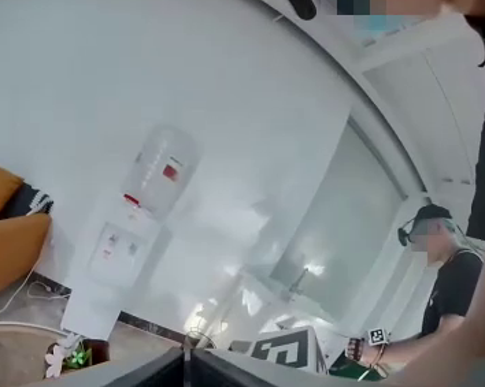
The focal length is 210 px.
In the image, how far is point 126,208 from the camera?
92.2 cm

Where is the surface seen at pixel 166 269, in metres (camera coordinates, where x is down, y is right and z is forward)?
(0.524, -0.517, 1.290)

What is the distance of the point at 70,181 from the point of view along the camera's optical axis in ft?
3.428

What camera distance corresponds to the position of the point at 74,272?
1.021 metres

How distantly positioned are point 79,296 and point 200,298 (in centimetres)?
87.5

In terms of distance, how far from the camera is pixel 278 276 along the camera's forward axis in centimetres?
177.7

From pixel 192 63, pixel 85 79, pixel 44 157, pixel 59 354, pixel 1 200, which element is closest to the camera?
pixel 59 354

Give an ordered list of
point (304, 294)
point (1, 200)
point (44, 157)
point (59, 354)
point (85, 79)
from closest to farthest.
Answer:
point (59, 354)
point (1, 200)
point (44, 157)
point (85, 79)
point (304, 294)

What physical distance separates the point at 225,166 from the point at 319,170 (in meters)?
0.867

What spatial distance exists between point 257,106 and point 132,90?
876 mm

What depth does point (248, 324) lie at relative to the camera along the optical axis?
117.9 centimetres

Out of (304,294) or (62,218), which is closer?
(62,218)

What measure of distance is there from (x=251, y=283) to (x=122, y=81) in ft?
5.361

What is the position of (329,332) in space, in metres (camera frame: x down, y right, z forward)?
(0.920, 0.668, 1.244)

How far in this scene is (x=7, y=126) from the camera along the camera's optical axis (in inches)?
33.42

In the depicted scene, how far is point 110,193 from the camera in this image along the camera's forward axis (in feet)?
3.781

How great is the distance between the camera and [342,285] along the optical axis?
2.173m

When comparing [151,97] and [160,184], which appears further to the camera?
[151,97]

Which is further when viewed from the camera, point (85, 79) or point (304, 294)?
point (304, 294)

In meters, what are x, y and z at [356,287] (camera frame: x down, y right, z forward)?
(1.046, 1.442, 2.303)

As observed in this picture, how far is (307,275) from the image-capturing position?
193.0 centimetres

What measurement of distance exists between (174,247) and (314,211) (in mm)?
1288

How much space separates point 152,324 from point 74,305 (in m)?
0.675
